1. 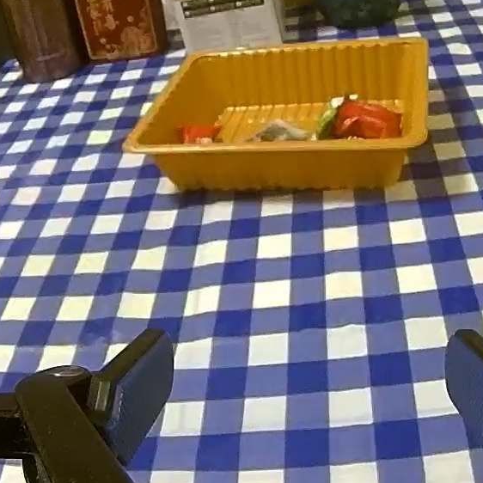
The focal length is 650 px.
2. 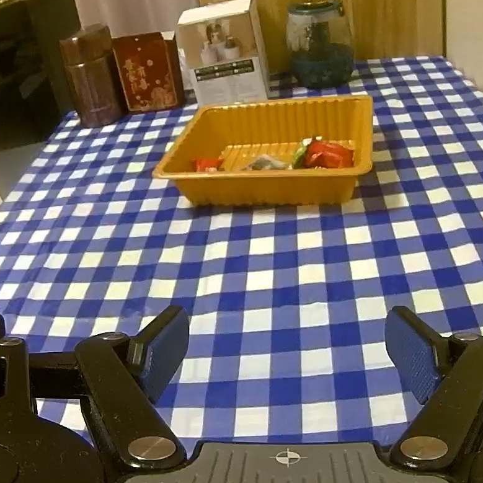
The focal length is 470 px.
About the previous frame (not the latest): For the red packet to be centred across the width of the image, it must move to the left.
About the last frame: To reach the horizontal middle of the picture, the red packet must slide left.
